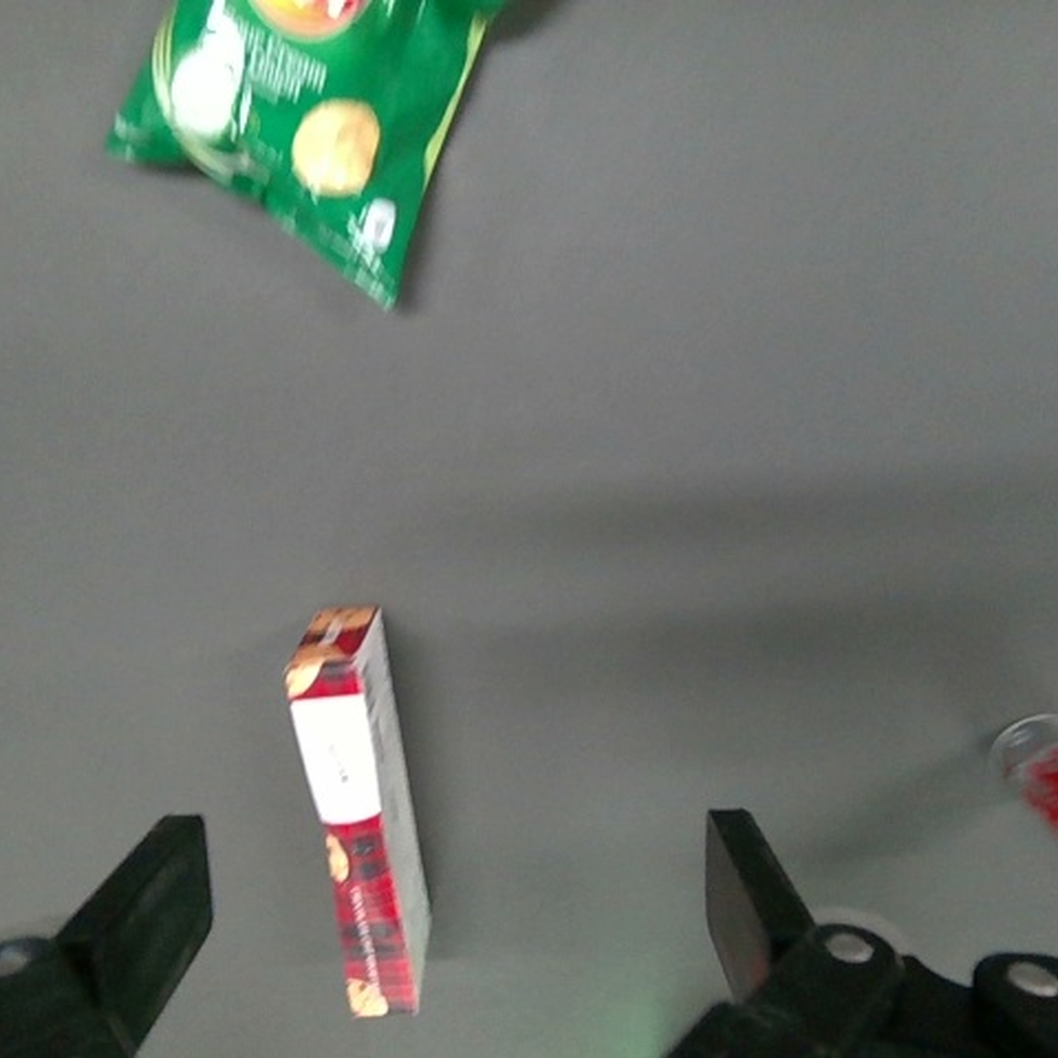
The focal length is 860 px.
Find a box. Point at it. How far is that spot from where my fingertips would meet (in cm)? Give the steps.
Where the fingertips would meet: pixel (449, 814), depth ≈ 16.3 cm
Box: pixel (355, 818), depth ≈ 48.3 cm
Forward = object depth − fingertip depth = 48.3 − 16.3 = 32.0 cm
Right of the fingertips ≈ -7.7 cm
Down from the fingertips ≈ 10.5 cm
Total distance = √(forward² + right² + down²) = √(32.0² + (-7.7)² + 10.5²) = 34.5 cm
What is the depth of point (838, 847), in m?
0.567
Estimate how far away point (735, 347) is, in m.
0.478
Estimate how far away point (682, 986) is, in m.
0.605
